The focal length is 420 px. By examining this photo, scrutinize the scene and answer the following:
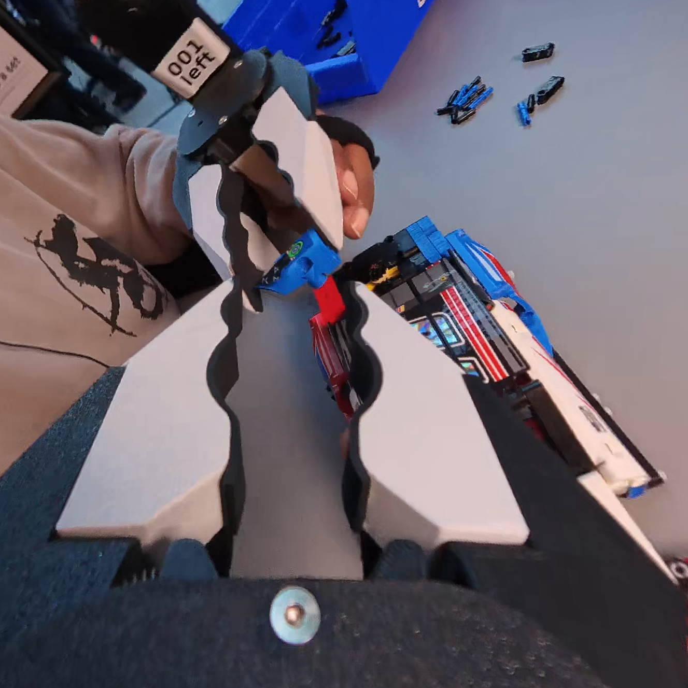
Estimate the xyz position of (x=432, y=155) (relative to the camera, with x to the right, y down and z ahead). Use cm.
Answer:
(7.1, -16.5, 36.2)

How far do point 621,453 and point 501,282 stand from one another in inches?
3.73

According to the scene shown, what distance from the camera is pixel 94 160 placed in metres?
0.384

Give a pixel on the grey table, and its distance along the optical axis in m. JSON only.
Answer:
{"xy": [608, 201], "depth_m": 0.275}

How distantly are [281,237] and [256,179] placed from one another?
0.182 feet

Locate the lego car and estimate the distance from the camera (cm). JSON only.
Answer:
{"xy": [501, 341], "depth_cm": 18.8}

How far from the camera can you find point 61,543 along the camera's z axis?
58mm

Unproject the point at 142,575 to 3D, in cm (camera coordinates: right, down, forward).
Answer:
(-3.1, 3.5, 6.2)

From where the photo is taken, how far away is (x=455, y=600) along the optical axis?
0.055m

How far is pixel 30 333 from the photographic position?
0.262 meters

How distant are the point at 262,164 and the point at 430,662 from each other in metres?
0.240

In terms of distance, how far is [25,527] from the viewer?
0.192 feet

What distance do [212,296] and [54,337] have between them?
235mm

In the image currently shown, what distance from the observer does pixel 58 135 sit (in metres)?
0.378

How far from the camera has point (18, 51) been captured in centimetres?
55.8

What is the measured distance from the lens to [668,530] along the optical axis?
19.7 centimetres
